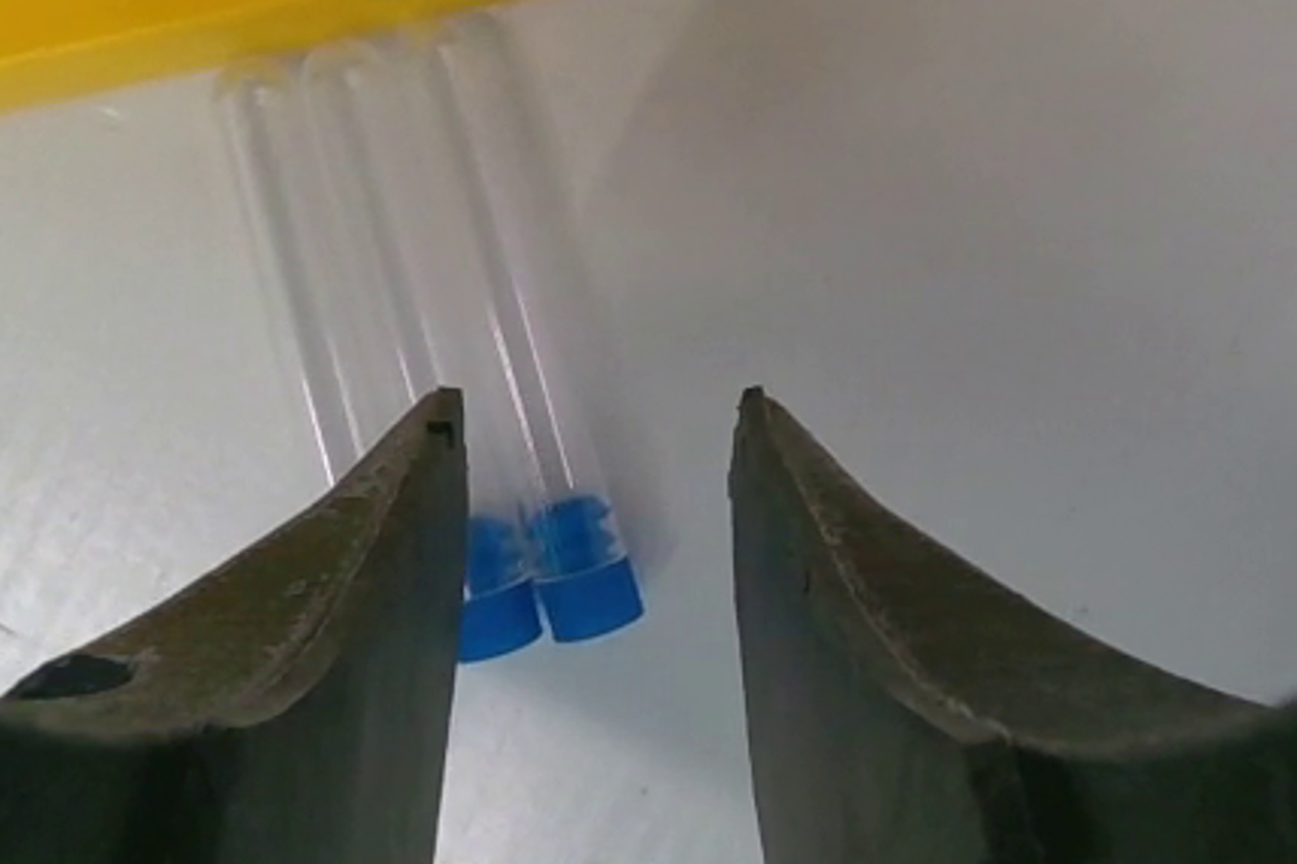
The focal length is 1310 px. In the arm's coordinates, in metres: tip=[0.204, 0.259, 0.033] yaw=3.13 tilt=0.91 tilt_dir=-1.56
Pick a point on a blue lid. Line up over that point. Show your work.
Blue lid: at (589, 604)
Spot straight below the gripper: (607, 401)
Error right in the image ≈ -0.002 m
Error up in the image ≈ -0.026 m
Image right, in the arm's axes = (cos(yaw), sin(yaw)) = (cos(3.13), sin(3.13)) = (-1.000, 0.012)
Image up, in the arm's axes = (-sin(yaw), cos(yaw)) = (-0.012, -1.000)
Move = error right · image right + error up · image up = -0.002 · (-1.000, 0.012) + (-0.026) · (-0.012, -1.000) = (0.002, 0.026) m
Goal = tip + move = (0.204, 0.259) + (0.002, 0.026) = (0.206, 0.285) m
Length of the move = √(0.002² + 0.026²) = 0.026 m
Already lined up (within 0.02 m)? 0.026 ≥ 0.02, so no
